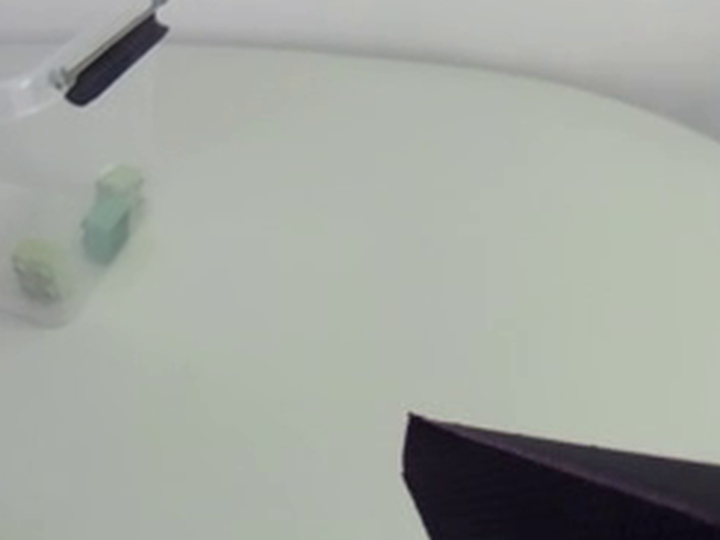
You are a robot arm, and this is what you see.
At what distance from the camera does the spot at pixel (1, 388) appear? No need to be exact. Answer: 35 cm.
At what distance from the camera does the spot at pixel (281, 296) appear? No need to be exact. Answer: 43 cm.
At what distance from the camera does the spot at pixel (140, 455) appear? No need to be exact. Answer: 33 cm.
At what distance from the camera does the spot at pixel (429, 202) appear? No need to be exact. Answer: 52 cm.
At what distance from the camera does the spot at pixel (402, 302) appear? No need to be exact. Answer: 44 cm.
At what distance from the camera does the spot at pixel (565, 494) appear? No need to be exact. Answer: 8 cm.
